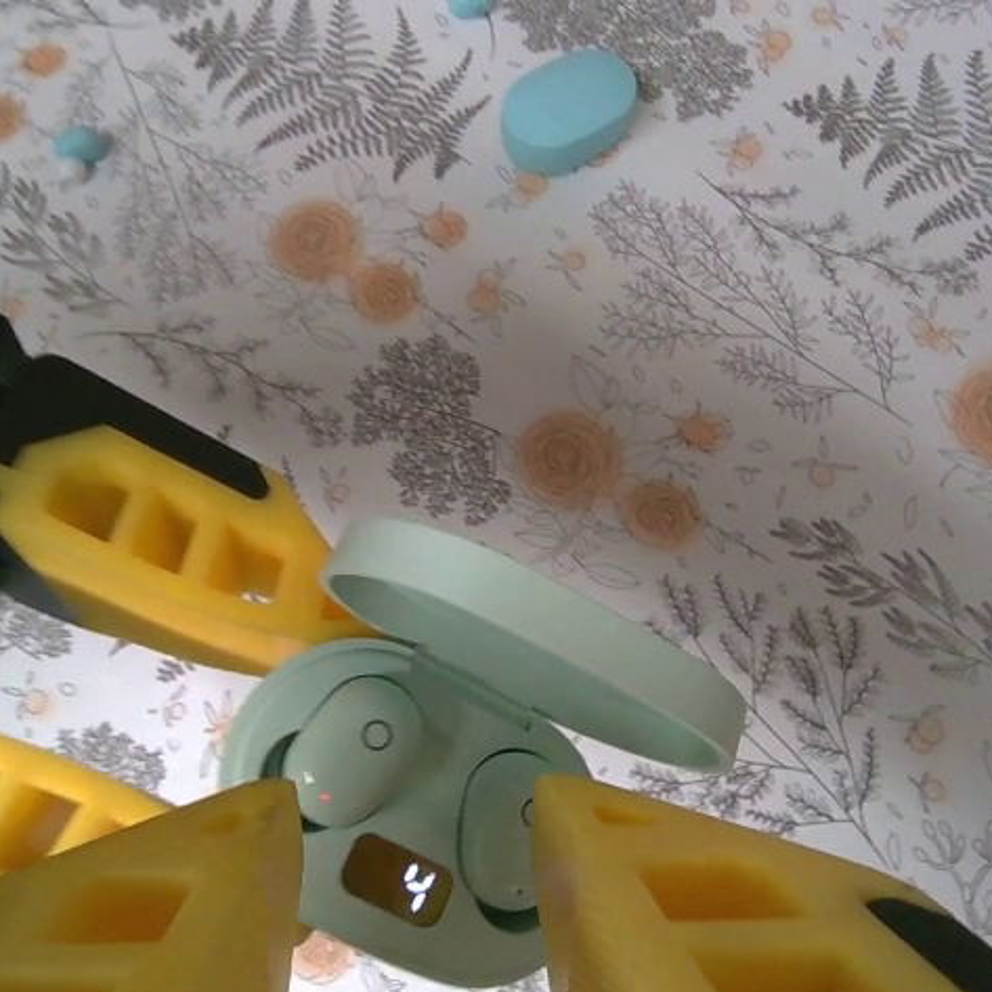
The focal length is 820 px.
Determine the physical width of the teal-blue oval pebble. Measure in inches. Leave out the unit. 2.4
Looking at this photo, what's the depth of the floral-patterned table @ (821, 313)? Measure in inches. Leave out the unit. 13.1
